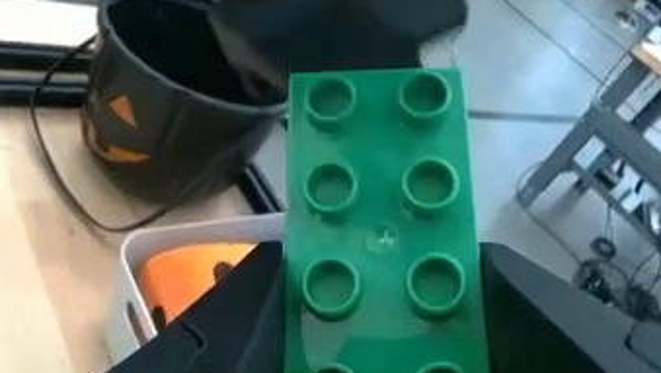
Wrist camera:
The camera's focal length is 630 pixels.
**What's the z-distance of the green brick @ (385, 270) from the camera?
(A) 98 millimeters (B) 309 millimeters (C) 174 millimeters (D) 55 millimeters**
A

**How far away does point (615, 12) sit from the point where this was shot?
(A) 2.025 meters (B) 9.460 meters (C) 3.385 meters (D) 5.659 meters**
D

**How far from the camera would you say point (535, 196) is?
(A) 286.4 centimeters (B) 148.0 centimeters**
A

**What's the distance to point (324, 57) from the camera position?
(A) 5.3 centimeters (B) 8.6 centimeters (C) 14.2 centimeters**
C

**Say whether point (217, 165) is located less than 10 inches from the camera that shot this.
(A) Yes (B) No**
B

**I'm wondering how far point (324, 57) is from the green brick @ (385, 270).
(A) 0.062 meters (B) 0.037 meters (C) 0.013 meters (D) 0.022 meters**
A

